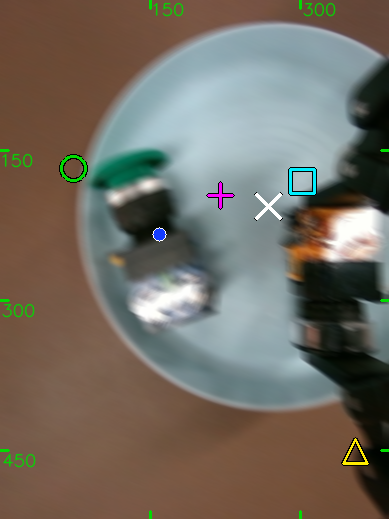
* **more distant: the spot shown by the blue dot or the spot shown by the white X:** the spot shown by the white X
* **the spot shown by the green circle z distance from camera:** 16.8 cm
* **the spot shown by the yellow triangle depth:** 17.2 cm
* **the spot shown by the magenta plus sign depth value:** 16.5 cm
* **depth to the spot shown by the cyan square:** 16.5 cm
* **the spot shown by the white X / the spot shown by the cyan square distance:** 2.2 cm
